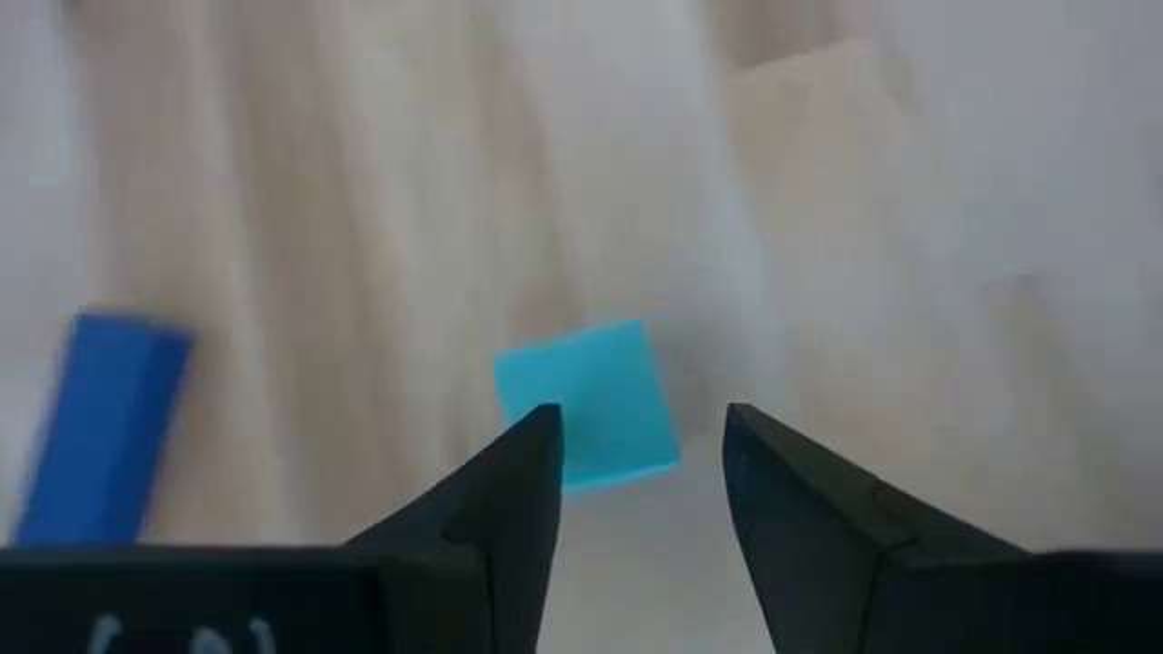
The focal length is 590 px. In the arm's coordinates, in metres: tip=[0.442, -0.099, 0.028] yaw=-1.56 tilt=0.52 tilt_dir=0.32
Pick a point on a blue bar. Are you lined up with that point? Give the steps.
Blue bar: at (108, 427)
Spot straight below the gripper: (648, 430)
Error right in the picture ≈ -0.137 m
Error up in the picture ≈ -0.002 m
Picture right, in the arm's axes = (cos(yaw), sin(yaw)) = (cos(-1.56), sin(-1.56)) = (0.011, -1.000)
Picture up, in the arm's axes = (-sin(yaw), cos(yaw)) = (1.000, 0.011)
Move = error right × picture right + error up × picture up = -0.137 × (0.011, -1.000) + (-0.002) × (1.000, 0.011) = (-0.004, 0.137) m
Target = tip + move = (0.442, -0.099) + (-0.004, 0.137) = (0.438, 0.038) m
Length of the move = √((-0.004)² + 0.137²) = 0.137 m
Lined up (within 0.02 m)? 0.137 ≥ 0.02, so no
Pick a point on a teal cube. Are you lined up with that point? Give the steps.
Teal cube: at (591, 404)
Spot straight below the gripper: (648, 430)
Error right in the picture ≈ -0.012 m
Error up in the picture ≈ 0.005 m
Picture right, in the arm's axes = (cos(yaw), sin(yaw)) = (cos(-1.56), sin(-1.56)) = (0.011, -1.000)
Picture up, in the arm's axes = (-sin(yaw), cos(yaw)) = (1.000, 0.011)
Move = error right × picture right + error up × picture up = -0.012 × (0.011, -1.000) + 0.005 × (1.000, 0.011) = (0.005, 0.012) m
Target = tip + move = (0.442, -0.099) + (0.005, 0.012) = (0.447, -0.087) m
Length of the move = √(0.005² + 0.012²) = 0.013 m
Lined up (within 0.02 m)? 0.013 < 0.02, so yes
